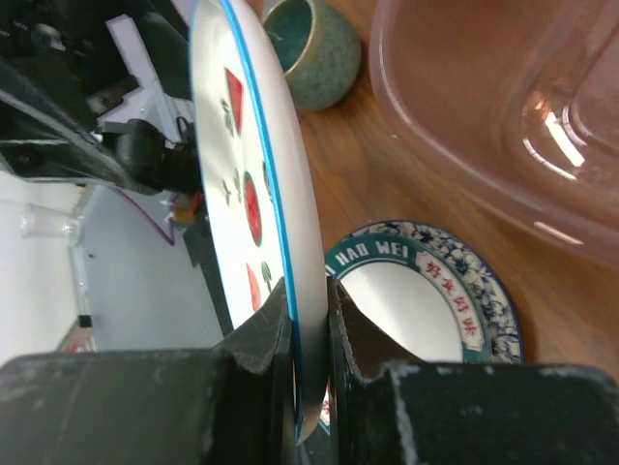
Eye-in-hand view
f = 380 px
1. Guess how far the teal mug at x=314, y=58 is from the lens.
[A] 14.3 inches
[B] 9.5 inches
A
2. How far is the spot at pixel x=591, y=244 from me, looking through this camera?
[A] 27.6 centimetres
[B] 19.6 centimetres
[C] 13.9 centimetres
C
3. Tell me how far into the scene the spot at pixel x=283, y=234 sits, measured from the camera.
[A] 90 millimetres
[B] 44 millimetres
A
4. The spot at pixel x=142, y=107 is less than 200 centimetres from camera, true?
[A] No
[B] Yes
B
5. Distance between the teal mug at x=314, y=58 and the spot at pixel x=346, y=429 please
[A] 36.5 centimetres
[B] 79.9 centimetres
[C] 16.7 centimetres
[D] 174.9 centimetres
A
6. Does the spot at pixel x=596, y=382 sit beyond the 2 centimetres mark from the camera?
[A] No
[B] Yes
B
